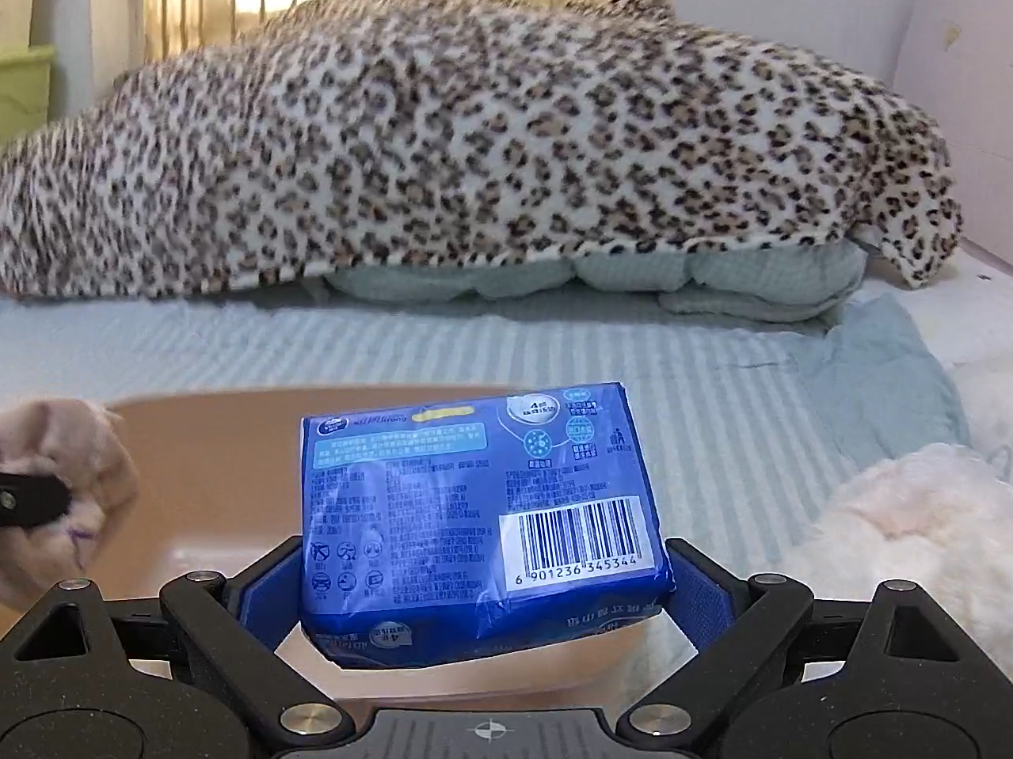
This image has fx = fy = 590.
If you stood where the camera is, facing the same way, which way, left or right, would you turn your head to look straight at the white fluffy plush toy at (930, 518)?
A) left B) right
B)
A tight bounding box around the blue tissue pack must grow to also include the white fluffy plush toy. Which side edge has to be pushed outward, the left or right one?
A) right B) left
A)
